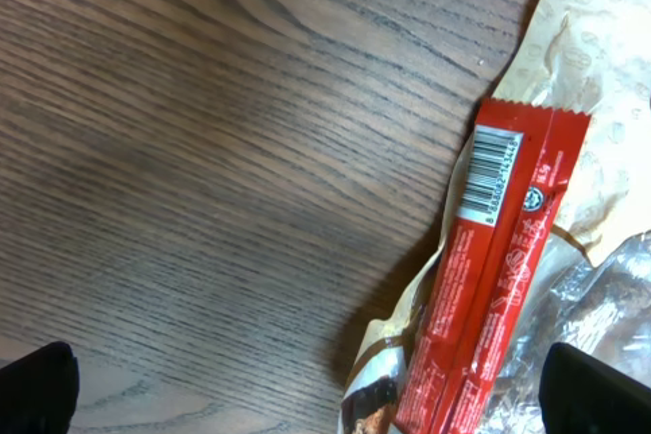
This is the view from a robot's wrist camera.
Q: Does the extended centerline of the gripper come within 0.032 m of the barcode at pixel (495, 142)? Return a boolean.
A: false
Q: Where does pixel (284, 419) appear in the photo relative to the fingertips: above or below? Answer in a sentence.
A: Pixel (284, 419) appears below the fingertips in the photo.
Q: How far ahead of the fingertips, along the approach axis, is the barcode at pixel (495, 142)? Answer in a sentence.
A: Ignoring sideways offset, the barcode at pixel (495, 142) is ahead of the fingertips along the tool axis by 7.4 cm.
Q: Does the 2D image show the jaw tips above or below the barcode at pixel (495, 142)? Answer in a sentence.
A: The jaw tips appear below the barcode at pixel (495, 142) in the 2D image.
